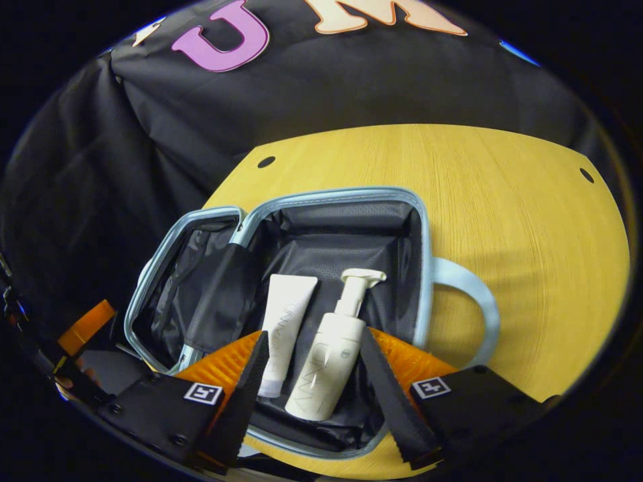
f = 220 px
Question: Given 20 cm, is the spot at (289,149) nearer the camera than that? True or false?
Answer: false

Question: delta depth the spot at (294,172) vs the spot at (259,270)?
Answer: About 20.3 cm further away.

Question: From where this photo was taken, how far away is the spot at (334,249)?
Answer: Estimated at 27.2 cm.

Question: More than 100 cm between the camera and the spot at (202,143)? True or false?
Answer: false

